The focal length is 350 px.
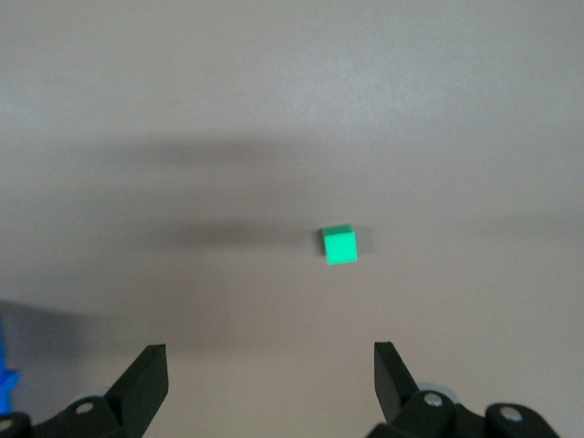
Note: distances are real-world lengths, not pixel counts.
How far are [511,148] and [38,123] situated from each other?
541 millimetres

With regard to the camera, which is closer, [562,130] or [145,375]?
[145,375]

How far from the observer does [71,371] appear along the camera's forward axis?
0.50 meters

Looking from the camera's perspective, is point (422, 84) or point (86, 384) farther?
point (86, 384)

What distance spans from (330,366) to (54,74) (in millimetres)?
491

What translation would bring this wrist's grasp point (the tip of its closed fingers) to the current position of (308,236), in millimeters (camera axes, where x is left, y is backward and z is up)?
(-29, -271, 40)

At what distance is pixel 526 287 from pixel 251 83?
1.393 feet

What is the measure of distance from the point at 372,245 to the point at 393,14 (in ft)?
0.84

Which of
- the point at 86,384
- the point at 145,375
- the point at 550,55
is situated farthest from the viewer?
the point at 86,384

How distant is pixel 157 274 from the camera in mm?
451

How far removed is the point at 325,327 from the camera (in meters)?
0.47

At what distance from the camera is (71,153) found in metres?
0.41

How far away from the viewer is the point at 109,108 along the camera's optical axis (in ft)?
1.29

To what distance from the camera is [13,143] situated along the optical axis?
40.5cm

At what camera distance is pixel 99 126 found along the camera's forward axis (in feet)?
1.31

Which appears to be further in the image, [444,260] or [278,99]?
[444,260]

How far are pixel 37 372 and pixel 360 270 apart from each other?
1.565ft

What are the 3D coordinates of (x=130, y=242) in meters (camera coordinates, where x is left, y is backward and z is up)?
(0.204, -0.439, -0.027)

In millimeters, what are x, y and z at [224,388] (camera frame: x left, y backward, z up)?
(100, -502, -240)

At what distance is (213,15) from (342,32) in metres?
0.14

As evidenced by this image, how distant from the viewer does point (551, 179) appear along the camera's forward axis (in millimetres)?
411

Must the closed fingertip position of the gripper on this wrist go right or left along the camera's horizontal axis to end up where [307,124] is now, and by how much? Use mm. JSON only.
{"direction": "right", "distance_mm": 26}

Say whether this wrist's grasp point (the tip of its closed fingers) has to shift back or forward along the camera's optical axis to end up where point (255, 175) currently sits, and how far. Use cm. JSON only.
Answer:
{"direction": "forward", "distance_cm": 25.0}

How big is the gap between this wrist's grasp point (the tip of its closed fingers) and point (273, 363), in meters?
0.35

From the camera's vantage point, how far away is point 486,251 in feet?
1.44

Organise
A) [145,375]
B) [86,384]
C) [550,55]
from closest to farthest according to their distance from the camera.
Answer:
[145,375] → [550,55] → [86,384]

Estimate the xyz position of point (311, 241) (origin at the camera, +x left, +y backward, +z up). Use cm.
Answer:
(-2.1, -43.6, -2.6)
